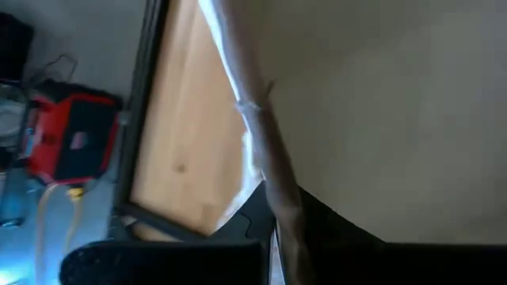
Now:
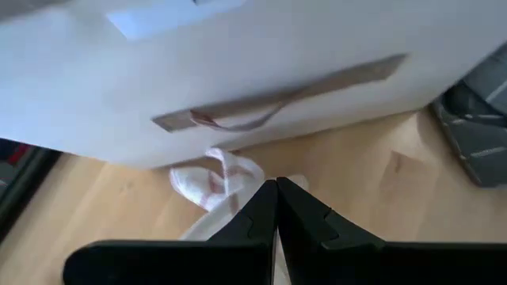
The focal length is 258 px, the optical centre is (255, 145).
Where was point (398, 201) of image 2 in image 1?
[377, 67]
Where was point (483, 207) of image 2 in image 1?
[444, 50]
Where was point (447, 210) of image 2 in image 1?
[416, 62]
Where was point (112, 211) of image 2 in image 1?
[185, 136]
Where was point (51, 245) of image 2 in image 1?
[156, 167]
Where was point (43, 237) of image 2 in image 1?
[150, 164]
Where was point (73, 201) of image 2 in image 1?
[159, 138]
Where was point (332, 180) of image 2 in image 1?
[325, 67]
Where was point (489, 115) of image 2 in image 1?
out of view
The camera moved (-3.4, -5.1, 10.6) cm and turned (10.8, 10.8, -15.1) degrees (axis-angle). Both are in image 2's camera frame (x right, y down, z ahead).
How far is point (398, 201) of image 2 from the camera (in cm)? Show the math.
Same point in image 1: (377, 67)
Lens distortion: small
Corrected for the turn = (377, 67) rotated by (-10.8, -10.8, 15.1) degrees = (328, 146)
Shift in x = 328 − 398 = -70 px
Pixels from centre = 328 − 255 = 73 px
Depth = (focal length × move right − pixels from centre × move ahead) / shift = (258 × (-3.4) − 73 × 10.6) / (-70) = (-877.2 − 773.8) / (-70) = -1651 / (-70) = 23.6 cm
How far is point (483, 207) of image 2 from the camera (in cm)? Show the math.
Same point in image 1: (444, 50)
Lens distortion: small
Corrected for the turn = (444, 50) rotated by (-10.8, -10.8, 15.1) degrees = (383, 148)
Shift in x = 383 − 483 = -100 px
Pixels from centre = 383 − 255 = 128 px
Depth = (focal length × move right − pixels from centre × move ahead) / shift = (258 × (-3.4) − 128 × 10.6) / (-100) = (-877.2 − 1356.8) / (-100) = -2234 / (-100) = 22.3 cm
